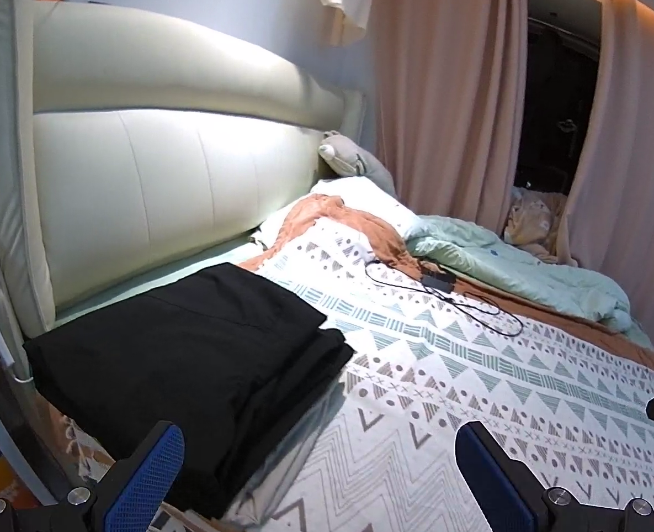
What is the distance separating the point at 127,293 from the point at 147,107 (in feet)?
1.32

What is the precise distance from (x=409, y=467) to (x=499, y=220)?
147.1 cm

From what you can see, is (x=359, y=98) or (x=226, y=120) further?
(x=359, y=98)

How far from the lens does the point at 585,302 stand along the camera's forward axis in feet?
3.51

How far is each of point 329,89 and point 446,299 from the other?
1.08m

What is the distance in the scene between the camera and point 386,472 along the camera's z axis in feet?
1.16

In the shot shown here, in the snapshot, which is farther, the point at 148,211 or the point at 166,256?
the point at 166,256

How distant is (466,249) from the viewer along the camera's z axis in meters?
1.31

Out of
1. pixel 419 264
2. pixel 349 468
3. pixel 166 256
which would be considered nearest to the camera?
pixel 349 468

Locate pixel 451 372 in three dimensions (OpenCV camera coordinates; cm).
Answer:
(23.5, 19.2, 58.6)

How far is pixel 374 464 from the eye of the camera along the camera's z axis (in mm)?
363

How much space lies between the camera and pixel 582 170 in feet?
4.07

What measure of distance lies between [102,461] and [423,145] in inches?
68.35

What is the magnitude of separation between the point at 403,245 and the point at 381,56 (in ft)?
3.74

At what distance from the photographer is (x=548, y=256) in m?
1.40

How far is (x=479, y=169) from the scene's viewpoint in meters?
1.51

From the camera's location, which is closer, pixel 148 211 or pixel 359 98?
pixel 148 211

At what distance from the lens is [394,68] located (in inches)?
60.74

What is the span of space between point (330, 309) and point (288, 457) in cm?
43.2

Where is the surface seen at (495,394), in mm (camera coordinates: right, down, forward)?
(315, 224, 543)

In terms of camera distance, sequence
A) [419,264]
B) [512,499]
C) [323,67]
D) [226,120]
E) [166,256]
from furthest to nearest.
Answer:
[323,67]
[419,264]
[226,120]
[166,256]
[512,499]

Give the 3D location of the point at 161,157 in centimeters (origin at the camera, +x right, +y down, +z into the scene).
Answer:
(-34.4, -24.4, 64.5)

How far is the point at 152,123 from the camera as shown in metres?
0.61
